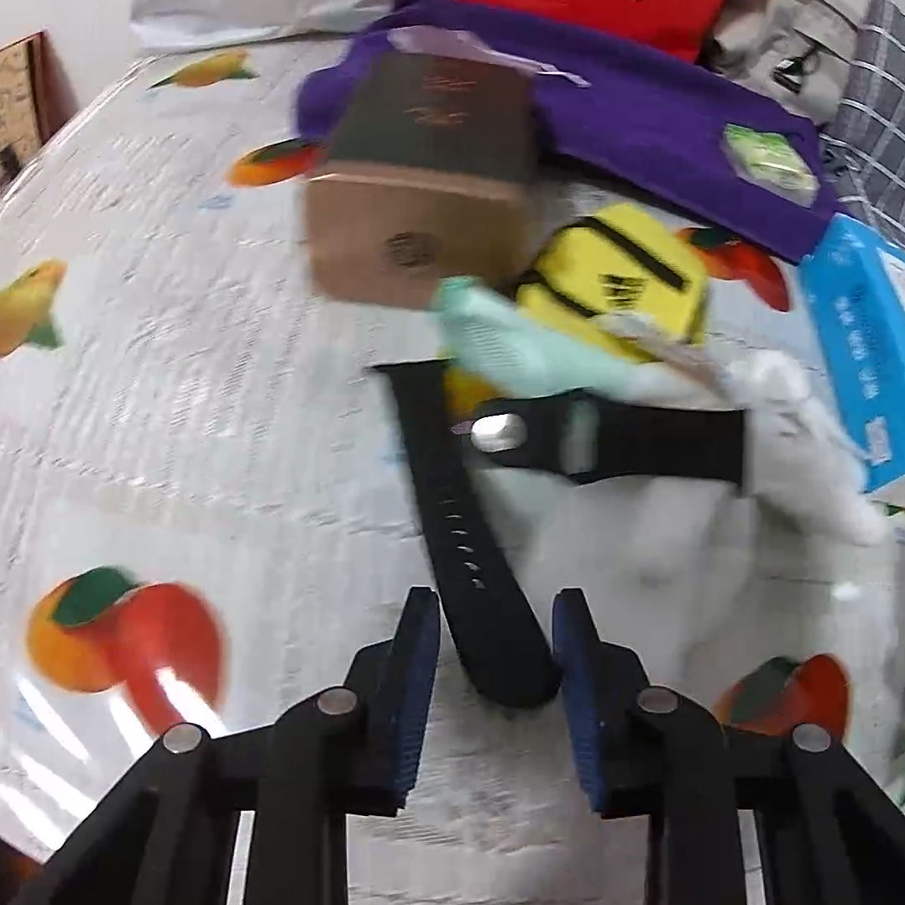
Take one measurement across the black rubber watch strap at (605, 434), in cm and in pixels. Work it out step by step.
Real size: about 2.3 cm
Edge pixels: (605, 478), (606, 398)
Apparent size = sqrt((606 - 605)^2 + (478 - 398)^2) = 80 px
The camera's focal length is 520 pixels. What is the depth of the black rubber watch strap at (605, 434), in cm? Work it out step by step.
Depth = focal length * real size / apparent size = 520 * 2.3 / 80 = 14.9 cm
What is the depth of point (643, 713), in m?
0.07
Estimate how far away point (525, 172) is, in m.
0.16
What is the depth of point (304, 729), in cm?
6.8
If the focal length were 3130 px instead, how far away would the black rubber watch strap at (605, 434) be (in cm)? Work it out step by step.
Depth = focal length * real size / apparent size = 3130 * 2.3 / 80 = 90.0 cm
